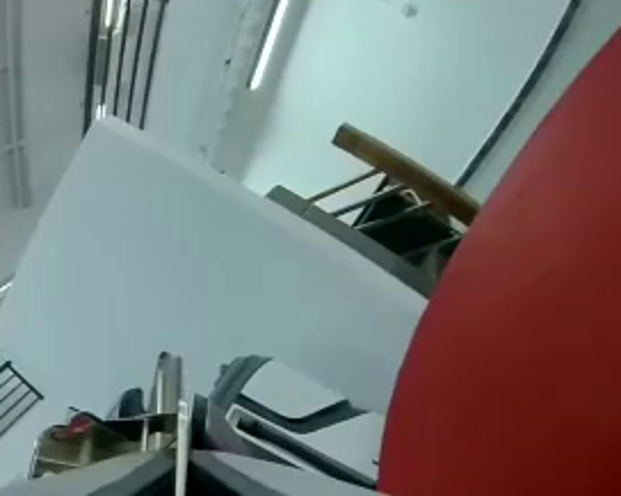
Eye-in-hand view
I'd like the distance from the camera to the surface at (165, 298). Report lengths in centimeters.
Depth: 147.4 cm.
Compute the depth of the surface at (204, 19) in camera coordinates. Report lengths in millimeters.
That's 2470 mm.
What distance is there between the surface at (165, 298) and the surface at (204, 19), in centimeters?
Around 233.5 cm, point to point.
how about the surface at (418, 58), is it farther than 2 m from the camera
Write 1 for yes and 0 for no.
1
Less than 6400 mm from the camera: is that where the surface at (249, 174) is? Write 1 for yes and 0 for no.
1
